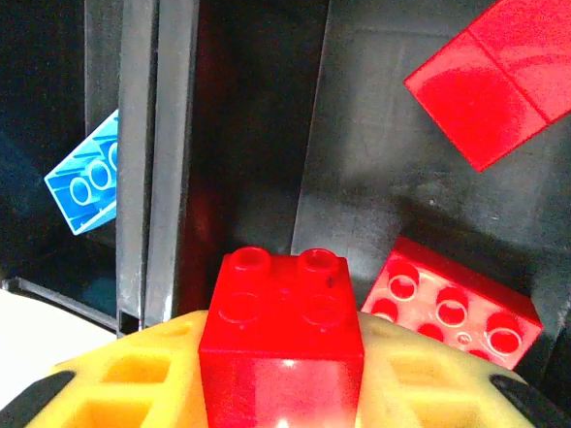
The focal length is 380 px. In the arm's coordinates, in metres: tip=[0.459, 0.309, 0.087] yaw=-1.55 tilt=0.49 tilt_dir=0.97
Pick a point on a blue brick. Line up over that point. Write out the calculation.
Blue brick: at (80, 184)
Going straight down, the gripper lands at: (281, 331)
Gap right in the image ≈ -0.121 m
Gap up in the image ≈ 0.023 m
Image right, in the arm's axes = (cos(yaw), sin(yaw)) = (cos(-1.55), sin(-1.55)) = (0.021, -1.000)
Image up, in the arm's axes = (-sin(yaw), cos(yaw)) = (1.000, 0.021)
Move = gap right * image right + gap up * image up = -0.121 * (0.021, -1.000) + 0.023 * (1.000, 0.021) = (0.020, 0.121) m
Target = tip + move = (0.459, 0.309) + (0.020, 0.121) = (0.479, 0.430) m
Length of the move = sqrt(0.020^2 + 0.121^2) = 0.123 m
Lined up before moving (within 0.02 m)? 0.123 >= 0.02, so no
